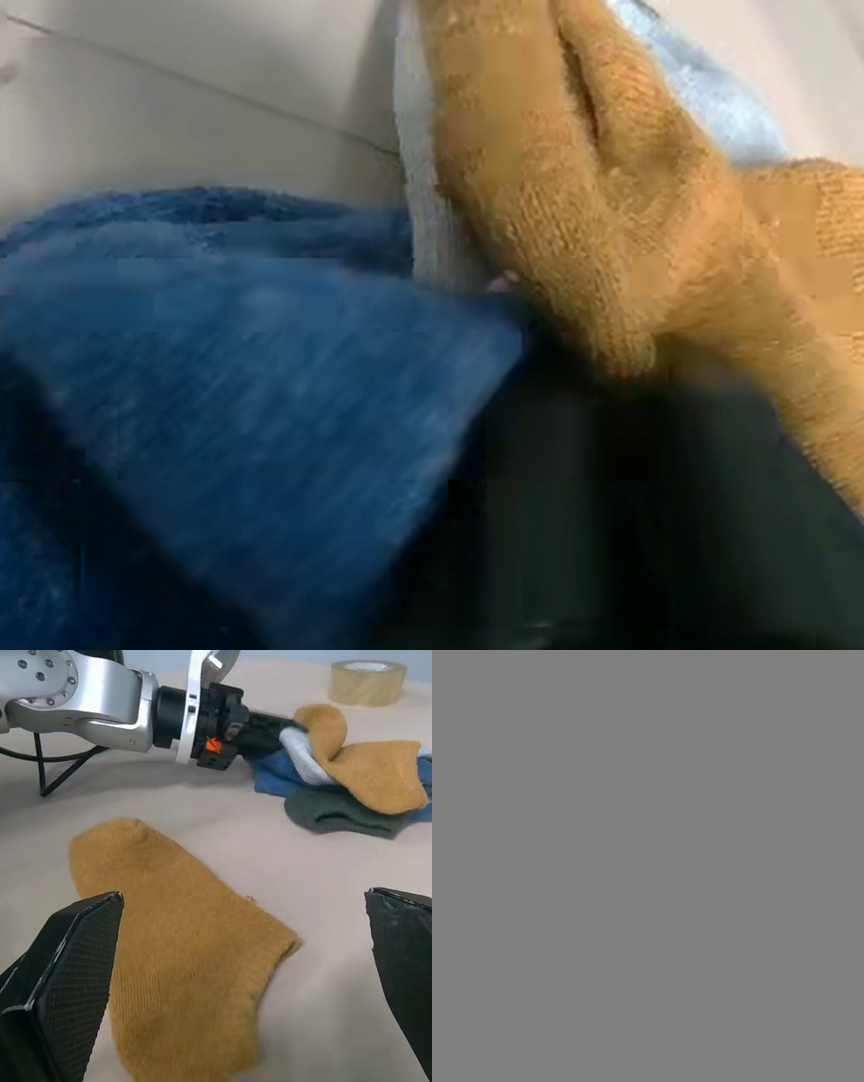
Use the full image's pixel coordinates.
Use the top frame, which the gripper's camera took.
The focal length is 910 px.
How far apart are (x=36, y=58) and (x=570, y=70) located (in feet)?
0.228

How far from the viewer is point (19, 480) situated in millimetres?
80

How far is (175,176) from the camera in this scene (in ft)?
0.405

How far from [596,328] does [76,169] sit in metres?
0.070

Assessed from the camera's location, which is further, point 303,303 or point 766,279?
point 766,279

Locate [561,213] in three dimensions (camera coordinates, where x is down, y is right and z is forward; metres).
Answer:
(-0.011, 0.013, 0.087)

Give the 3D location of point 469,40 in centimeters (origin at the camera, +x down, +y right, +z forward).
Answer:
(-3.1, 0.4, 9.7)

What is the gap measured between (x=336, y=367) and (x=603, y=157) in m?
0.052

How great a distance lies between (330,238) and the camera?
0.111 meters

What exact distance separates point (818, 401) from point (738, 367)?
1.1 centimetres

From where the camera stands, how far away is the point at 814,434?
9.3cm

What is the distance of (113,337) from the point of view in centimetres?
6.8

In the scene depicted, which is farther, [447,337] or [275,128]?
[275,128]

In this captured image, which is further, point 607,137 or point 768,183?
point 768,183

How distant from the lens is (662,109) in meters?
0.110

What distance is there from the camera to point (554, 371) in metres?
0.078

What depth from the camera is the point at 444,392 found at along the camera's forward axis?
6.3cm
